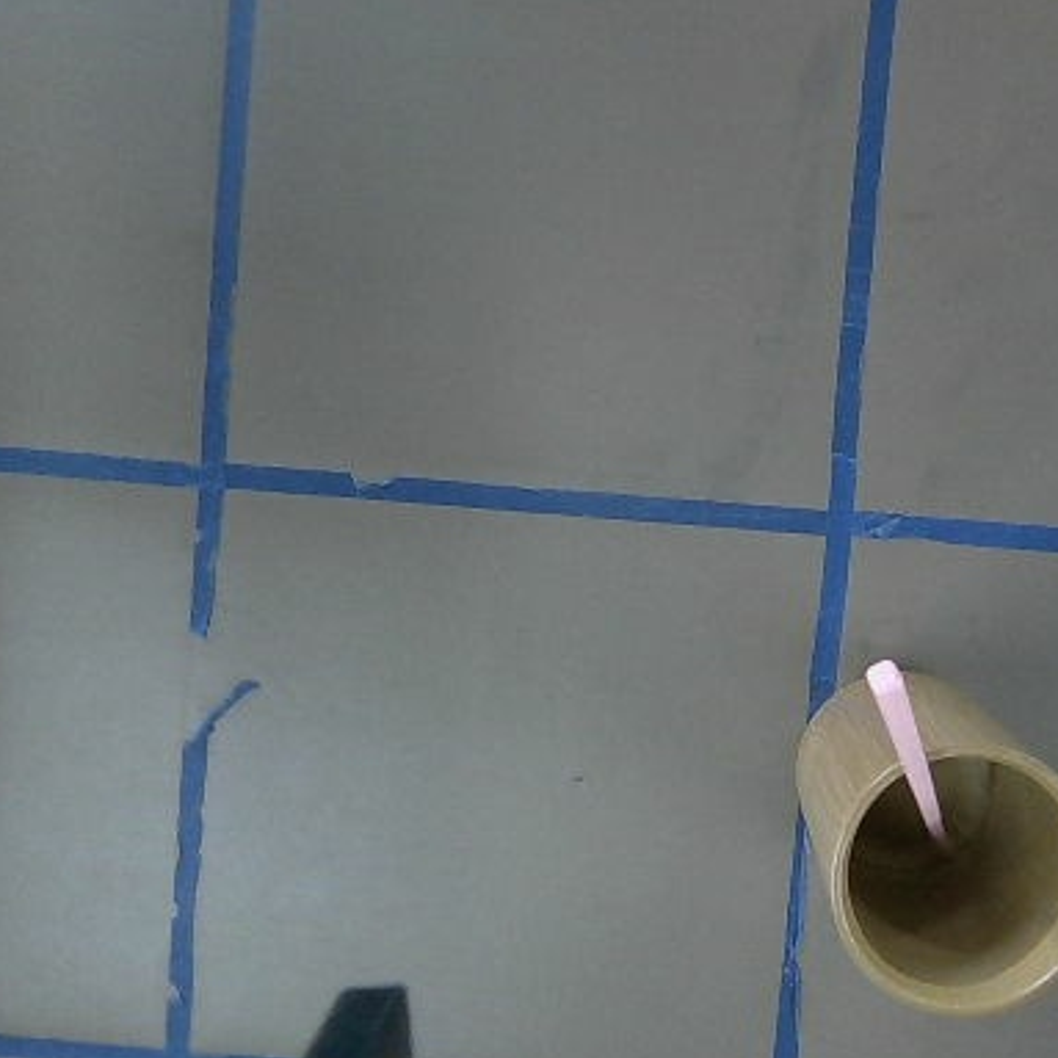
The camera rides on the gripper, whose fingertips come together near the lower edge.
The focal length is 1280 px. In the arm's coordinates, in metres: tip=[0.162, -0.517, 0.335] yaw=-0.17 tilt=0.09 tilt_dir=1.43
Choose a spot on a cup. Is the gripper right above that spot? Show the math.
Cup: pixel (973, 924)
Spot straight below the gripper: (736, 671)
Gap right in the image ≈ 0.075 m
Gap up in the image ≈ -0.075 m
Image right, in the arm's axes = (cos(yaw), sin(yaw)) = (cos(-0.17), sin(-0.17)) = (0.986, -0.169)
Image up, in the arm's axes = (-sin(yaw), cos(yaw)) = (0.169, 0.986)
Move = gap right × image right + gap up × image up = 0.075 × (0.986, -0.169) + (-0.075) × (0.169, 0.986) = (0.061, -0.087) m
Goal = tip + move = (0.162, -0.517) + (0.061, -0.087) = (0.223, -0.604) m
Length of the move = √(0.061² + (-0.087)²) = 0.106 m
Lined up (within 0.02 m)? 0.106 ≥ 0.02, so no
